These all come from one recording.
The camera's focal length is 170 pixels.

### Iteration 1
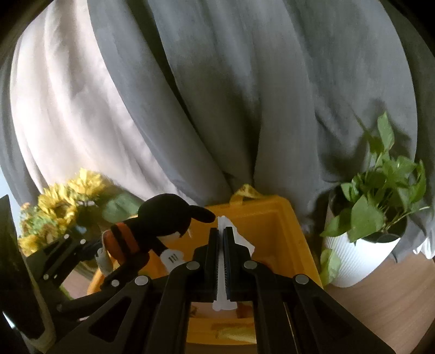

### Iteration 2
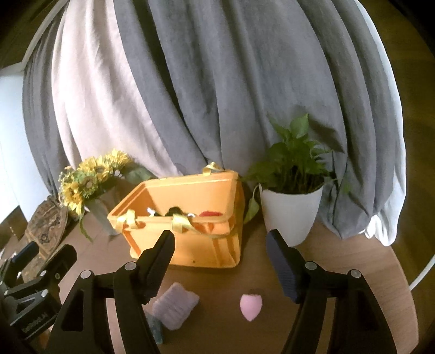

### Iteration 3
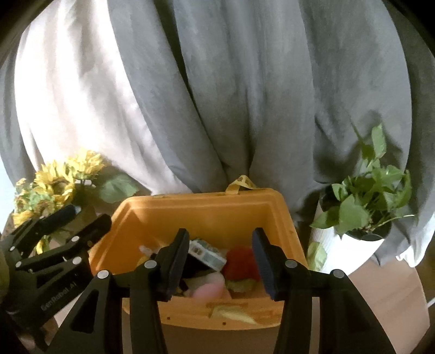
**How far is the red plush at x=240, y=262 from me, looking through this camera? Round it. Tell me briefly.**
Around 26 centimeters.

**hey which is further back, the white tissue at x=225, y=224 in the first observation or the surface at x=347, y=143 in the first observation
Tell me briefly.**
The surface at x=347, y=143 in the first observation, by depth.

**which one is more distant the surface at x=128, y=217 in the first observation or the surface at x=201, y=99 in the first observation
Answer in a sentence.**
I'd go with the surface at x=128, y=217 in the first observation.

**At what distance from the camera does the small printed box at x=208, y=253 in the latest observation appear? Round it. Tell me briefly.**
26 centimeters or so.

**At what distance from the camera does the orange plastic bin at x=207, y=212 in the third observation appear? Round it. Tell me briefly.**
Looks like 29 centimeters.

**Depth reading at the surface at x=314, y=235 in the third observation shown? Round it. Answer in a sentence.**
The depth is 22 centimeters.

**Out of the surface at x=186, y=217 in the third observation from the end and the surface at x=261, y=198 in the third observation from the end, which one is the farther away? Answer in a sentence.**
The surface at x=261, y=198 in the third observation from the end is farther.

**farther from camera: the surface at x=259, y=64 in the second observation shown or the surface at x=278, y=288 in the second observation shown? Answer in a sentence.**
The surface at x=259, y=64 in the second observation shown is the farther one.

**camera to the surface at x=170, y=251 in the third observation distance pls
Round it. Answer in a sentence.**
The surface at x=170, y=251 in the third observation sits about 9 centimeters away.

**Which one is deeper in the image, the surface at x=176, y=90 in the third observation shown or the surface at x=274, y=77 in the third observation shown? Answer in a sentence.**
The surface at x=176, y=90 in the third observation shown is more distant.

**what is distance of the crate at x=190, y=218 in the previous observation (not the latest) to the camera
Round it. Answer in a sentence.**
Its depth is about 27 centimeters.

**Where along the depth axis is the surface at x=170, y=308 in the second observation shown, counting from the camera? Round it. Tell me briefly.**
Somewhere near 22 centimeters.

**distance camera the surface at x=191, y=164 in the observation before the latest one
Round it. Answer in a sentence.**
Its depth is about 48 centimeters.

